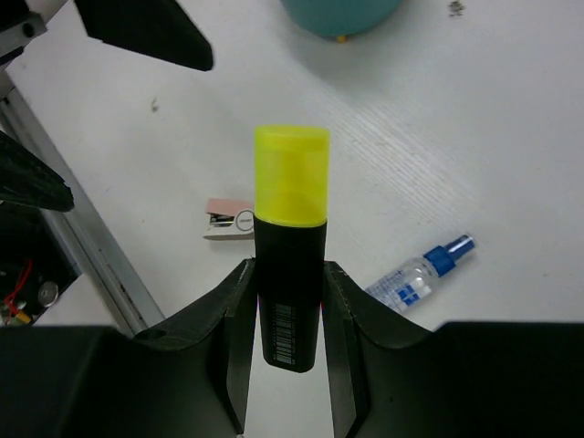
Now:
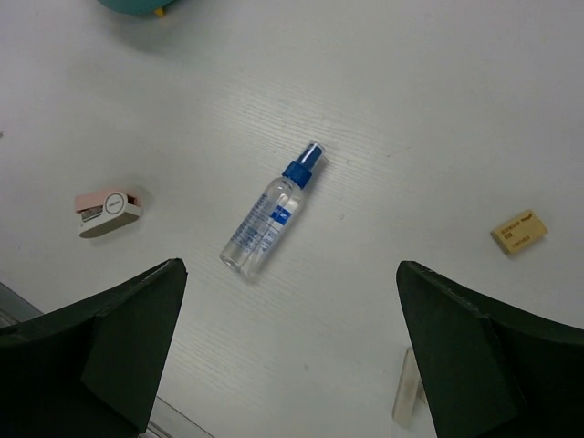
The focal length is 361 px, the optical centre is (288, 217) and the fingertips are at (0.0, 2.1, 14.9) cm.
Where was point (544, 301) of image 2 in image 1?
out of view
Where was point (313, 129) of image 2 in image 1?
[468, 215]
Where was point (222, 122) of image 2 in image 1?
[372, 172]
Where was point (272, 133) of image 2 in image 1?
[422, 203]
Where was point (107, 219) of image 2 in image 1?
[235, 232]
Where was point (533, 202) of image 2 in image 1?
out of view
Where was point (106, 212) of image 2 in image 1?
[235, 225]
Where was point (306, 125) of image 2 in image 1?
[461, 208]
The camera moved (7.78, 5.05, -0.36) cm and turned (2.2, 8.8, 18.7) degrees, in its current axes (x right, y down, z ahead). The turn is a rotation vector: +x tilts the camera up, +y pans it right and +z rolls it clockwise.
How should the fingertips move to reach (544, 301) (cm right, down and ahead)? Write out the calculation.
Match in image 1: out of view, so can't triangulate
Estimated depth ≈ 27.1 cm
Right of the camera ≈ 19.5 cm
Down from the camera ≈ 6.4 cm
Offset = (right, down, depth) - fingertips = (19.5, 6.4, 27.1) - (0.0, 2.1, 14.9) = (19.5, 4.3, 12.2) cm
Between the fingers? no
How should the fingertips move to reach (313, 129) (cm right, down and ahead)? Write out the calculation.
Match in image 1: (468, 215)
Lens distortion: small
Corrected for the turn = (468, 215) rotated by (-2.2, -8.8, -18.7) degrees = (397, 183)
Parallax in x = 397 - 313 = 84 px
Pixels from centre = 397 - 288 = 109 px
Depth = (focal length · move right - pixels from centre · move ahead) / parallax = (361 · 7.78 - 109 · (-0.36)) / 84 = (2808.58 - (-39.24)) / 84 = 2847.82 / 84 = 33.9 cm
Right of the camera = (x - centre x) · depth / focal length = (313 - 288) · 33.9 / 361 = 2.3 cm
Down from the camera = (y - centre y) · depth / focal length = (129 - 217) · 33.9 / 361 = -8.3 cm
Offset = (right, down, depth) - fingertips = (2.3, -8.3, 33.9) - (0.0, 2.1, 14.9) = (2.3, -10.4, 19.0) cm
Between the fingers? no
